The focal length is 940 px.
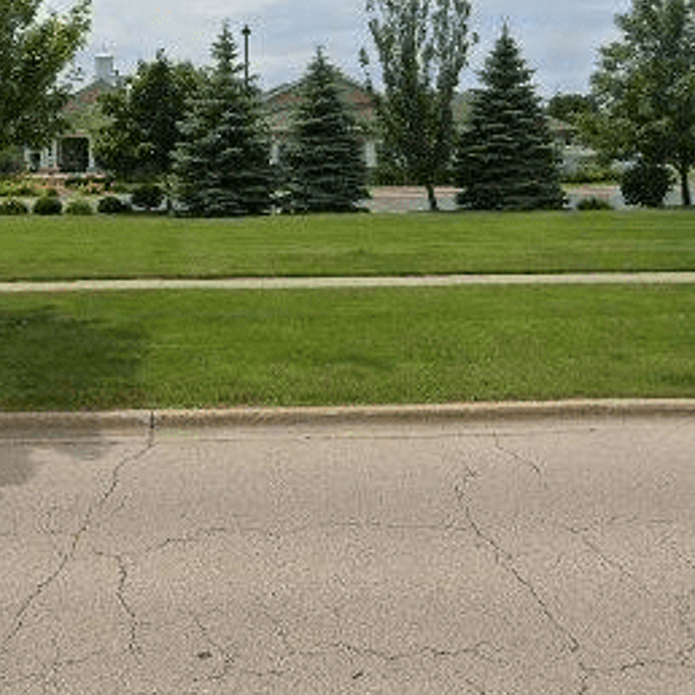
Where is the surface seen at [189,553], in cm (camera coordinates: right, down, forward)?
(-88, 107, 542)

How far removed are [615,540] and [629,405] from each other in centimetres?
262

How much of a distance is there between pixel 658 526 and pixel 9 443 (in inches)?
178

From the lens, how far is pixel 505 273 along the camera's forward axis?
14.9m

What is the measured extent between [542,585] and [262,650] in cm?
152

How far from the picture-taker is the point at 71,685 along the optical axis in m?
4.14

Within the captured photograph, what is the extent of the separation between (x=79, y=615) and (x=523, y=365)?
5.41 meters

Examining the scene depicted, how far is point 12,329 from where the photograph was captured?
34.4 ft

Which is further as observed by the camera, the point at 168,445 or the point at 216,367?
the point at 216,367

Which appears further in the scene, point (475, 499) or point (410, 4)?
point (410, 4)

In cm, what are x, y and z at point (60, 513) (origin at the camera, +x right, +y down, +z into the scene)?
(-176, 97, 593)

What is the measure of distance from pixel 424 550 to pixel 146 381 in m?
3.73

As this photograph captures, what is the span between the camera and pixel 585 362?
9275 millimetres

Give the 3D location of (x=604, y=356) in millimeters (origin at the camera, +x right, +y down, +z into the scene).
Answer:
(2396, 5, 9498)

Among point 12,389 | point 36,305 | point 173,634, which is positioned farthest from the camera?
point 36,305

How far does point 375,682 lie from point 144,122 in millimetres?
33046

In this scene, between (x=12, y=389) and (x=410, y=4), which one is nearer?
(x=12, y=389)

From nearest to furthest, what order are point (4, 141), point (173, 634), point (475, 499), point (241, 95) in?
point (173, 634)
point (475, 499)
point (4, 141)
point (241, 95)

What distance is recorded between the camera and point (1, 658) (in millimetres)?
4310

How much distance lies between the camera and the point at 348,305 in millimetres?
12029

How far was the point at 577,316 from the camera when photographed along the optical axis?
11320 millimetres

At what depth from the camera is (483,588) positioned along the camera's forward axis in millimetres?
5149

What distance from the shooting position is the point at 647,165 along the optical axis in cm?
3592
